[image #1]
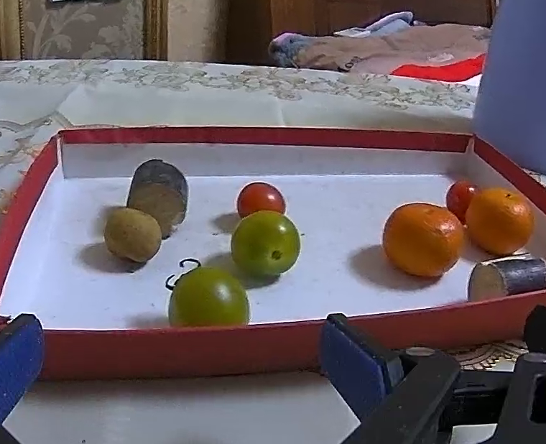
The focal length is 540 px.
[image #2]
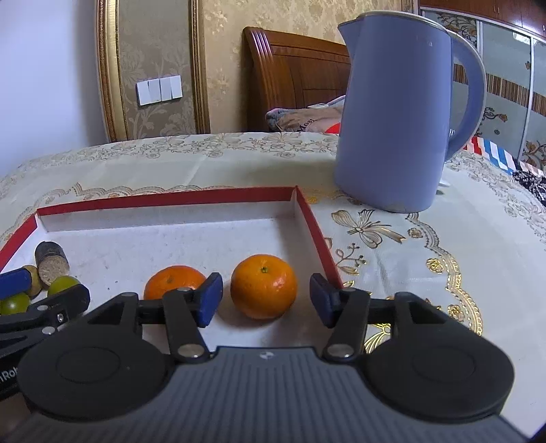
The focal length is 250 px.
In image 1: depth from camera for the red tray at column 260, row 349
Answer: 201 mm or so.
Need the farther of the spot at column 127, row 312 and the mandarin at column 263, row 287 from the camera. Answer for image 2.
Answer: I think the mandarin at column 263, row 287.
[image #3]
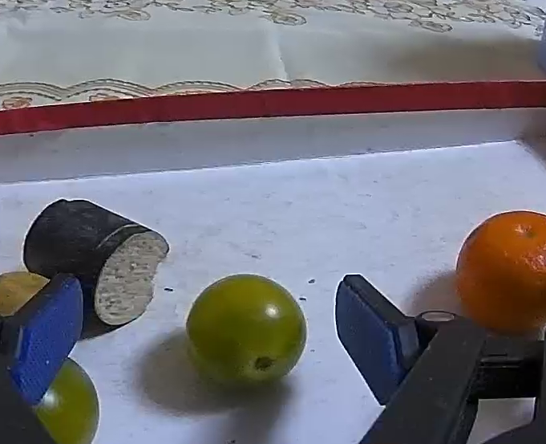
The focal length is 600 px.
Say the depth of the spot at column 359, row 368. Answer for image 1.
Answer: 117 mm or so.
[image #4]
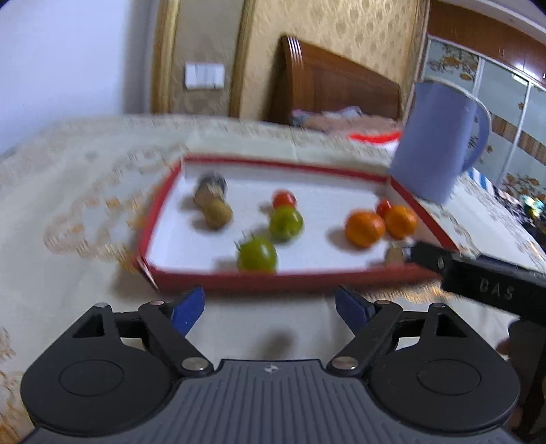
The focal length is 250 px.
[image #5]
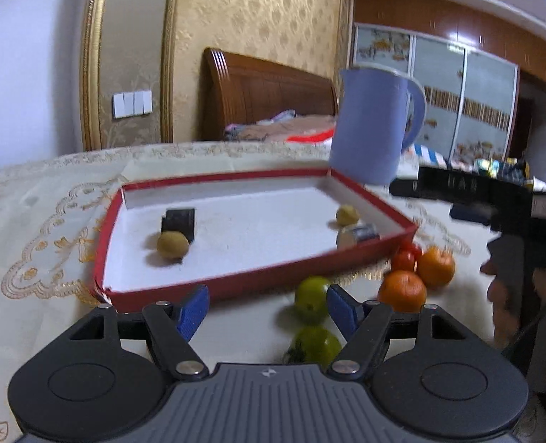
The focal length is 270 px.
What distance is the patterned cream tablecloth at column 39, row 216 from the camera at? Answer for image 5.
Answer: Close to 274 mm.
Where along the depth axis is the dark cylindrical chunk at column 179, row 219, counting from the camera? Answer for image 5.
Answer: About 249 mm from the camera.
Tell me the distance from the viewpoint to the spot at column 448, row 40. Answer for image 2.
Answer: 180 mm, roughly.
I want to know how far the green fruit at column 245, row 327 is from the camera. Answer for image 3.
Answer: About 163 mm from the camera.
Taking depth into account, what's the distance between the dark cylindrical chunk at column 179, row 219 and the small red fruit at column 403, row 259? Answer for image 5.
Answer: 225 mm
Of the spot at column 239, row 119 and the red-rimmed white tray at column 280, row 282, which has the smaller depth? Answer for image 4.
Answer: It's the red-rimmed white tray at column 280, row 282.
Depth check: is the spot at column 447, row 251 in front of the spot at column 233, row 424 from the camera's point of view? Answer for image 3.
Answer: No
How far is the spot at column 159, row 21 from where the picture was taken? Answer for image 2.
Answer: 667 mm from the camera.
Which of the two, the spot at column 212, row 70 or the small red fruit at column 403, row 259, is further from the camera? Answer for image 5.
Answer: It's the spot at column 212, row 70.
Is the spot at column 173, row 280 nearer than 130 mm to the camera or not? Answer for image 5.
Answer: No
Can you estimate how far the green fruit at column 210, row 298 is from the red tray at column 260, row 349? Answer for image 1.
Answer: 29 mm
